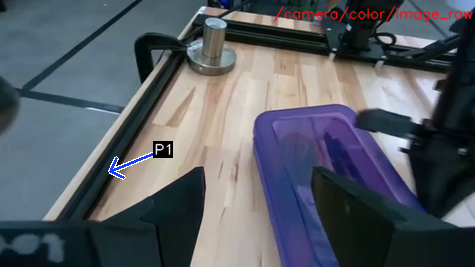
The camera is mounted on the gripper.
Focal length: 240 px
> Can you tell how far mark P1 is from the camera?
about 29 cm
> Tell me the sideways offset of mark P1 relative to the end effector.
17 cm left
